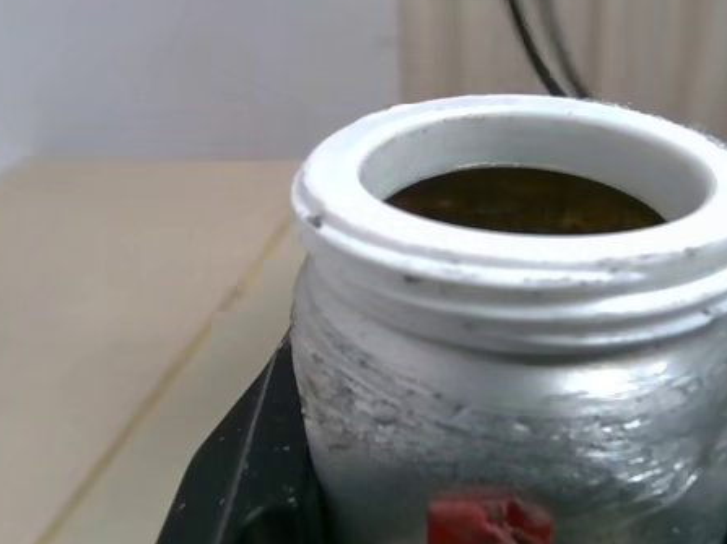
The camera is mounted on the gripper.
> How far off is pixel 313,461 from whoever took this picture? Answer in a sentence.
In camera coordinates, pixel 313,461 has a depth of 2.5 inches.
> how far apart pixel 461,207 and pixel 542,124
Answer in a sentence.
Pixel 461,207 and pixel 542,124 are 0.5 inches apart.
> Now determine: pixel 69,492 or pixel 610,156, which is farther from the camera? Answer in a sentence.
Ranking pixel 69,492 and pixel 610,156 by depth, the farther comes out as pixel 69,492.
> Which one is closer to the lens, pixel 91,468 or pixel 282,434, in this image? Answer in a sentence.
When pixel 91,468 and pixel 282,434 are compared by distance to the camera, the closer is pixel 282,434.
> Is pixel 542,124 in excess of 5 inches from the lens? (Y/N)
N
